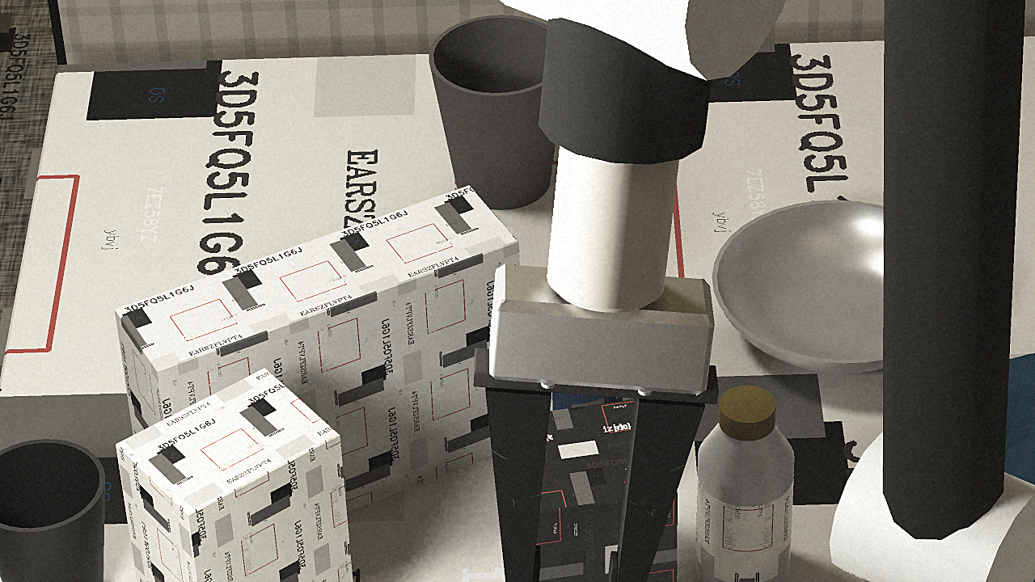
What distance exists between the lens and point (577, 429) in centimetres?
147.8

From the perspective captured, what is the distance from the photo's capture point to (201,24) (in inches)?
85.08

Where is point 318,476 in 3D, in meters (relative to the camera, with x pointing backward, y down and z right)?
(-1.549, 0.095, -0.102)

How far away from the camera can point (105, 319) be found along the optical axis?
6.110 ft

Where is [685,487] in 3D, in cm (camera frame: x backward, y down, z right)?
(-173.2, 11.3, 9.6)

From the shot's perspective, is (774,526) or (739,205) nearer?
(774,526)

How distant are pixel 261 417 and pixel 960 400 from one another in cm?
39.4

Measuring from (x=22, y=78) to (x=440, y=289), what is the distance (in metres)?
1.85

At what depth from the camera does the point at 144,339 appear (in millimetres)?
1611

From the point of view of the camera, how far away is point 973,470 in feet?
4.49

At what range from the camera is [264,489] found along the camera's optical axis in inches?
60.11

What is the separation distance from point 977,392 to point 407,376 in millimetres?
440

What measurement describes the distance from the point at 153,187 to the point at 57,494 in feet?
1.14

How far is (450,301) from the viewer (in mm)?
1668

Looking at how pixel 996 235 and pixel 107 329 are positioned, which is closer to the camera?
pixel 996 235

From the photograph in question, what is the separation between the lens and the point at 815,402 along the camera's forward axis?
70.28 inches

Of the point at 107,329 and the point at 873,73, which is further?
the point at 873,73
